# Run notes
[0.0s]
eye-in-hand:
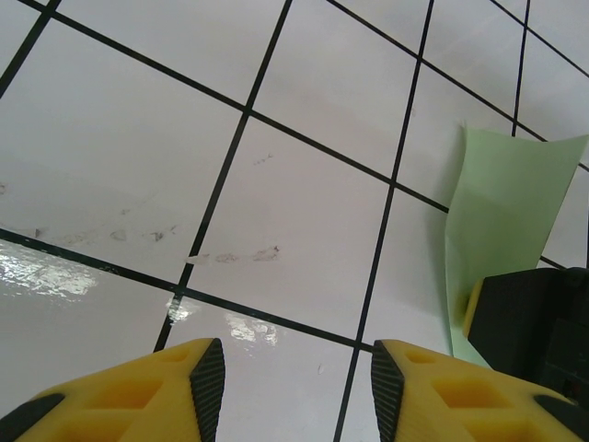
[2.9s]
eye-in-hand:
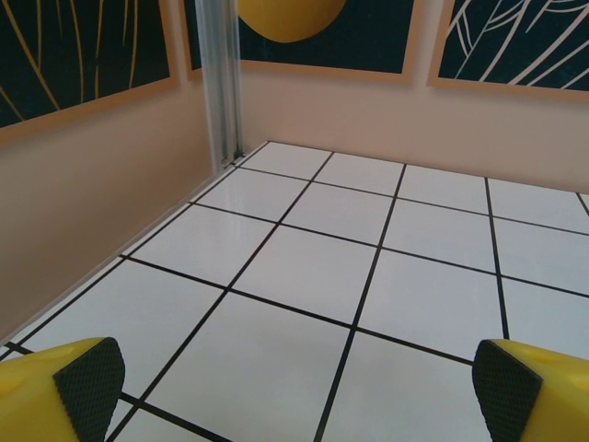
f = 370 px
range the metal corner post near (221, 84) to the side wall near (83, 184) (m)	0.24
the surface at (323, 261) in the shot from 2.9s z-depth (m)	0.32
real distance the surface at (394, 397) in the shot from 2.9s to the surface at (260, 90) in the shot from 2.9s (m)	0.43
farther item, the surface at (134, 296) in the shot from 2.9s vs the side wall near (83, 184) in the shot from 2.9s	side wall near (83, 184) in the shot from 2.9s
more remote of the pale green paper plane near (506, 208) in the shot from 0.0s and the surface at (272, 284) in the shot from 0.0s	pale green paper plane near (506, 208) in the shot from 0.0s
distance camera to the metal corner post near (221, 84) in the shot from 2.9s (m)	0.48
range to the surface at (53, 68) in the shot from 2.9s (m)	0.29
